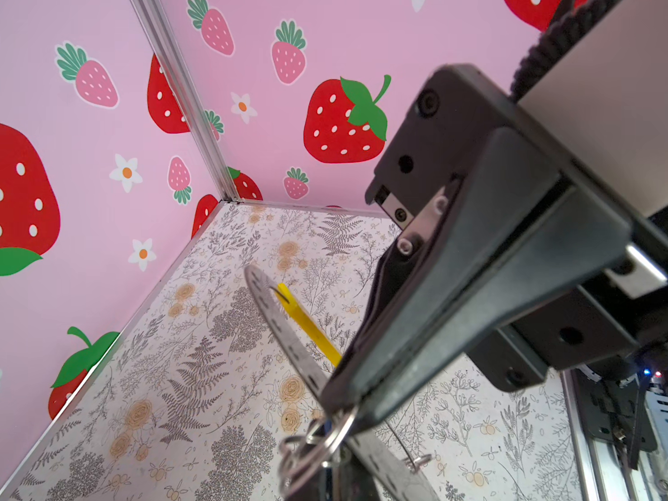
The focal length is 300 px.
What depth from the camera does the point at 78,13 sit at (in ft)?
1.558

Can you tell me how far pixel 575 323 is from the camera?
0.100m

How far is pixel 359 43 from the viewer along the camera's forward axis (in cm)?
52.0

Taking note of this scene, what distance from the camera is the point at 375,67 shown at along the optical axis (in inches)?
21.16

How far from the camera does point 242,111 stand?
2.206ft

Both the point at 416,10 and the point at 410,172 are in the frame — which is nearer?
the point at 410,172

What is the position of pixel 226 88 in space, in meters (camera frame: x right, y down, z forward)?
(-0.226, -0.316, 0.647)

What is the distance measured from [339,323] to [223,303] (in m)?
0.229

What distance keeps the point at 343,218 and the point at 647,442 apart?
56.4cm

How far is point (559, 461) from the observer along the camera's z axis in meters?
0.357

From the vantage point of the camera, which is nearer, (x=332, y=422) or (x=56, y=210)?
(x=332, y=422)

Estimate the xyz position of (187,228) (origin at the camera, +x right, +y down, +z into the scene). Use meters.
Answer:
(-0.350, -0.048, 0.727)

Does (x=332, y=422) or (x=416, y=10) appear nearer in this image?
(x=332, y=422)

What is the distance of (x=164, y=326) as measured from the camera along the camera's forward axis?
21.95 inches

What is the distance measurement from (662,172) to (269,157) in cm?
72.5

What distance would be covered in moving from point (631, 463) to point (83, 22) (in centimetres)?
92.9

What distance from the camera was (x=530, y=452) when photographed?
36.7cm

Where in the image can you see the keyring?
(347, 427)
